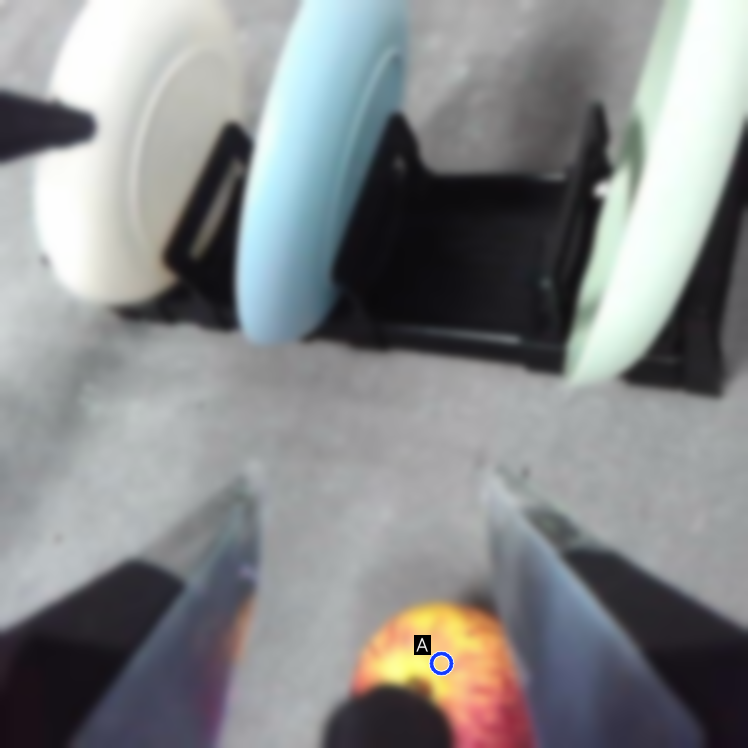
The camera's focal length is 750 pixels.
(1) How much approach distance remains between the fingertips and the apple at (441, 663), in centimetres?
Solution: 10.3
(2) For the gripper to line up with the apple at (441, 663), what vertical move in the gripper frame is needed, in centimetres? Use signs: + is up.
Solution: -13.9
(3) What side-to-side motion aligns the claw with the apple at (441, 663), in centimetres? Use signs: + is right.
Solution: 2.4
